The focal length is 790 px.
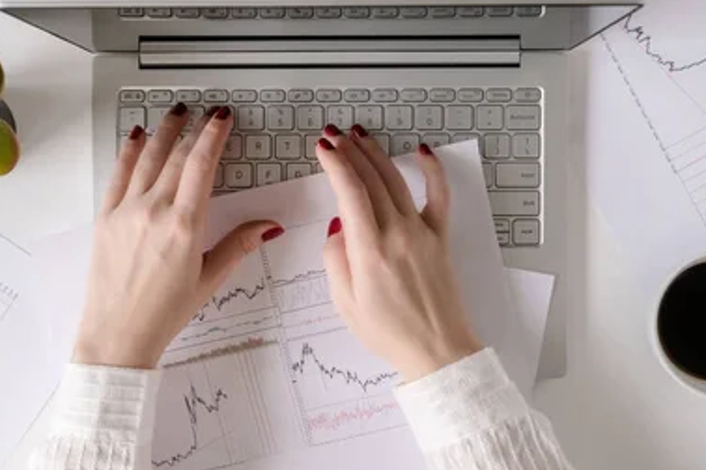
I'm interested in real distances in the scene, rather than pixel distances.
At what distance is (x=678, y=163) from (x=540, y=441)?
282 mm

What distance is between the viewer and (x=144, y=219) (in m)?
0.68

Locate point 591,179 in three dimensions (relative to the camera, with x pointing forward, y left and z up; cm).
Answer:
(73, -21, 5)

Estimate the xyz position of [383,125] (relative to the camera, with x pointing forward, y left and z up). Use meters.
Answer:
(0.71, -0.03, 0.10)

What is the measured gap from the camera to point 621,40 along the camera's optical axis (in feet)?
2.39

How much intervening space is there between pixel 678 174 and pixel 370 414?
0.35 meters

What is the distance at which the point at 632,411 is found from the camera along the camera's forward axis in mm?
723

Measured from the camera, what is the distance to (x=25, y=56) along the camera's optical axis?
716 mm

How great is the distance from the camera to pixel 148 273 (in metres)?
0.67

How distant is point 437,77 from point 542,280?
8.0 inches

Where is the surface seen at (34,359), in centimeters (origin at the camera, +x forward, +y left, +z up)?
(71, 29, -11)

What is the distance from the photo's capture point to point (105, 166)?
0.71 metres

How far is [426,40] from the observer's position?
0.70 m

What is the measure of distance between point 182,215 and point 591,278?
369 millimetres

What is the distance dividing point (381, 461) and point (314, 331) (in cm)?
13

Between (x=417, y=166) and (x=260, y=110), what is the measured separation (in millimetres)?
149

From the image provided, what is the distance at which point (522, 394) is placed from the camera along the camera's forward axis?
0.70 m

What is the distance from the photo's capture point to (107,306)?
67 cm
